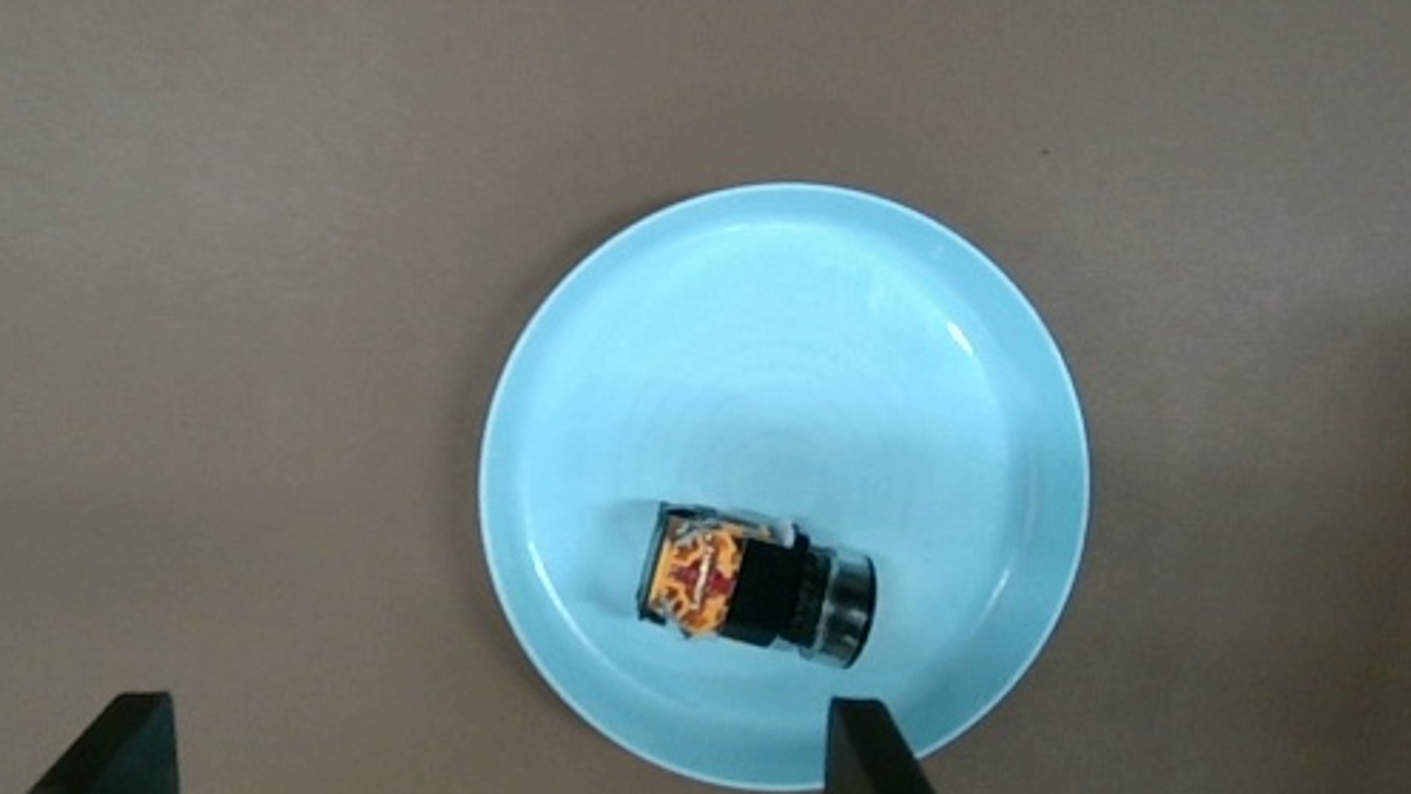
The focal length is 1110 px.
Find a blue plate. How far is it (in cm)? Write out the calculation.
Pixel: (803, 354)
Opposite edges: (494, 575), (1074, 391)
Apparent span = √((1074 − 494)² + (575 − 391)²) = 608 px
Actual span ≈ 18.5 cm
Distance = focal length × actual span / apparent span = 1110 × 18.5 / 608 = 33.8 cm
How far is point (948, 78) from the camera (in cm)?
34.9
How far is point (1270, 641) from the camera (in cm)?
35.7
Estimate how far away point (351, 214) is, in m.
0.35
